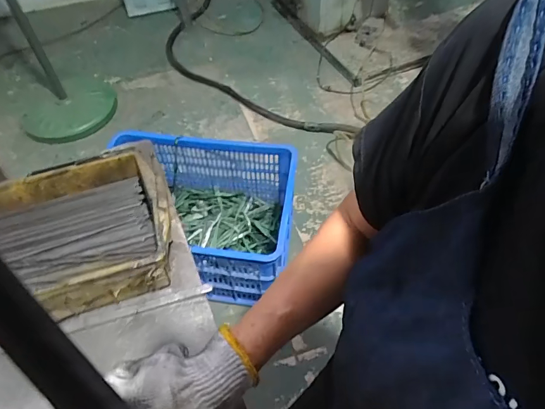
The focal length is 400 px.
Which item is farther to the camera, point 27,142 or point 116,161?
point 27,142

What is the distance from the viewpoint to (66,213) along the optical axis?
1.655 ft

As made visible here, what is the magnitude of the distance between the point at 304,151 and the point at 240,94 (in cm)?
46.4

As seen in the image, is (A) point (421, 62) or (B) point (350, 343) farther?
(A) point (421, 62)

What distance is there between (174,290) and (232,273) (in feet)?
1.982

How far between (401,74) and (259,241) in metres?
1.019

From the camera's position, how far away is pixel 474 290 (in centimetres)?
22.5

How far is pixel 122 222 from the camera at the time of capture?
516mm

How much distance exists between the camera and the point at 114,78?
6.176 feet

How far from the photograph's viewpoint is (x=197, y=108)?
171.2 centimetres

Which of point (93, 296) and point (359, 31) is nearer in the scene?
point (93, 296)

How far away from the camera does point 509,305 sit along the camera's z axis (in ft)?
0.700

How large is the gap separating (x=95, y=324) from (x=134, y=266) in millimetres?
95

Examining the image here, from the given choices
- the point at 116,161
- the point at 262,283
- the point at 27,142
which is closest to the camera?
the point at 116,161

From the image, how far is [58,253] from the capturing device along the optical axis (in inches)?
19.23

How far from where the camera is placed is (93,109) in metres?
1.714

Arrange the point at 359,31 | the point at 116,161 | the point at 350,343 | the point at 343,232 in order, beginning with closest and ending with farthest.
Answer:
the point at 350,343 < the point at 343,232 < the point at 116,161 < the point at 359,31

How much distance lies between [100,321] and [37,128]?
1.445m

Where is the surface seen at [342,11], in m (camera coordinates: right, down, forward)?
(0.299, -0.839, 1.741)

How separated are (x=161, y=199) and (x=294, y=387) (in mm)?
796

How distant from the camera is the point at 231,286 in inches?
44.18

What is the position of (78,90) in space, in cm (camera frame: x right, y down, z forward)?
(-87.3, -51.2, 174.5)

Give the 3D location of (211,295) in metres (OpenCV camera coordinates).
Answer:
(-0.183, 0.269, 1.170)
